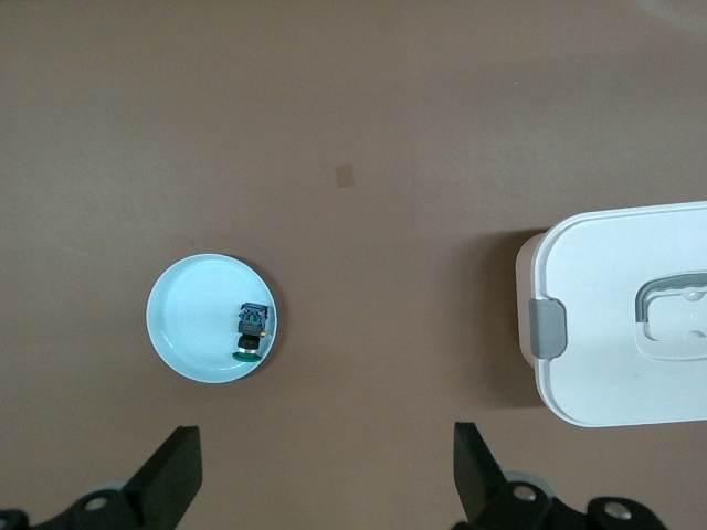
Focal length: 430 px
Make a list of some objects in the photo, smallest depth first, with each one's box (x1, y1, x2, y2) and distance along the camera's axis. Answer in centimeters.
- white plastic storage box: [516, 202, 707, 426], 45.4 cm
- small toy figure: [233, 303, 268, 362], 59.1 cm
- light blue plate: [146, 254, 277, 383], 61.5 cm

